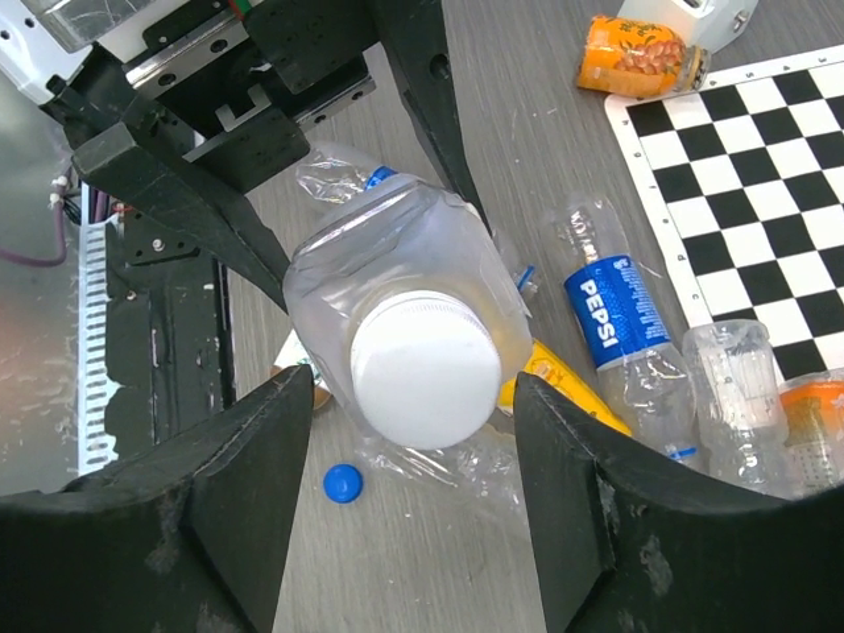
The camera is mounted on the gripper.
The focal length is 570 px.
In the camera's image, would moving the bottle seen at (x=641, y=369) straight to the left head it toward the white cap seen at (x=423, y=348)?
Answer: yes
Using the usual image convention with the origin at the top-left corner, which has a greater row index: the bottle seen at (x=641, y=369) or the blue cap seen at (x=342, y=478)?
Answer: the blue cap
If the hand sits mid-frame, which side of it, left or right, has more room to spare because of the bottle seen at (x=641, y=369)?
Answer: left
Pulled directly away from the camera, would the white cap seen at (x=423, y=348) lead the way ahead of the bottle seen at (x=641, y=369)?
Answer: no
